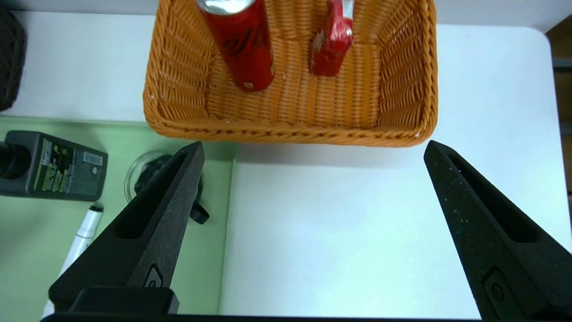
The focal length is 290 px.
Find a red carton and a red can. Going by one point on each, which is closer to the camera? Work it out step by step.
Red carton: at (334, 37), depth ≈ 28.3 cm
Red can: at (235, 17), depth ≈ 23.6 cm
Depths: 23.6 < 28.3
Closer: red can
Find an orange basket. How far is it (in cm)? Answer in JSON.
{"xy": [368, 106], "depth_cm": 36.9}
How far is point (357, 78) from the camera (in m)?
0.377
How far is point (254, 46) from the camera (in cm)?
27.5
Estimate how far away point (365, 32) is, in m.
0.369
